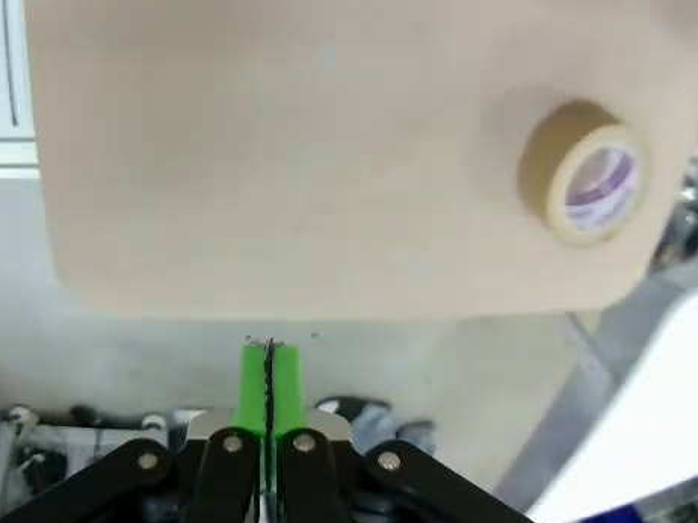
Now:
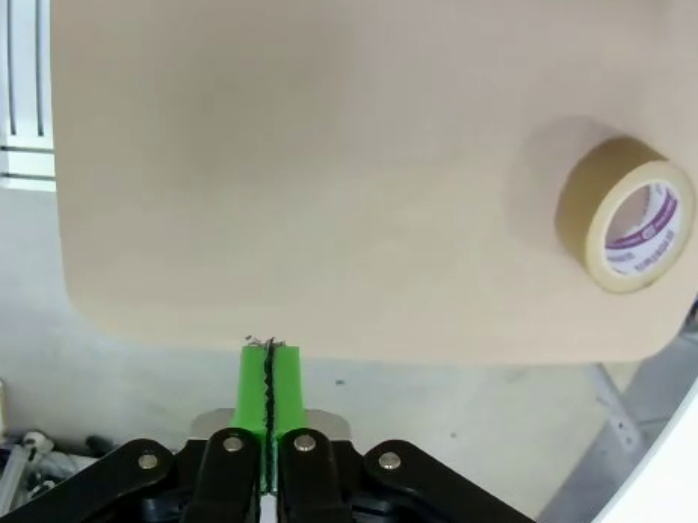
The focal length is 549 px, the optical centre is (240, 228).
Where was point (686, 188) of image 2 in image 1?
[640, 148]
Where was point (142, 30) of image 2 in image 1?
[115, 27]
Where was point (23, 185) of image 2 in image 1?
[1, 174]
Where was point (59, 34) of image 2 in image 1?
[34, 35]
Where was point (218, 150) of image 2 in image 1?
[193, 136]
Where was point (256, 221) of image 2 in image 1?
[232, 199]
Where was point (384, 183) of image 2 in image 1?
[352, 157]
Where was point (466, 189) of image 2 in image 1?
[429, 159]
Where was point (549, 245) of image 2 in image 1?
[510, 206]
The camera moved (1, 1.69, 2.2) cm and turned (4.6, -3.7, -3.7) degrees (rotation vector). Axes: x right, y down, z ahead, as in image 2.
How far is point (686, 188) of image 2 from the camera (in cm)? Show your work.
In image 1: (640, 148)
Lens distortion: too large to triangulate
Estimated depth ≈ 31.4 cm
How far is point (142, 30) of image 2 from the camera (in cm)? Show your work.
In image 1: (115, 27)
Lens distortion: too large to triangulate
Estimated depth ≈ 33.1 cm
